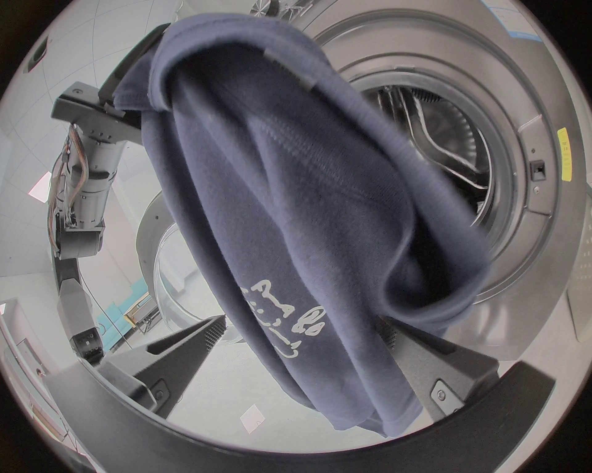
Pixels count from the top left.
What's the distance to the spot at pixel <167, 222> from the camera position?
[A] 56.9 centimetres
[B] 29.3 centimetres

[B] 29.3 centimetres

Estimate the camera's range to the spot at pixel <169, 224>.
[A] 10.0 centimetres
[B] 17.2 centimetres
[C] 5.9 centimetres
[D] 29.4 centimetres

[D] 29.4 centimetres

Between the spot at pixel <169, 224> and the spot at pixel <167, 222>, what's the distance, in cm?

0.7 centimetres.

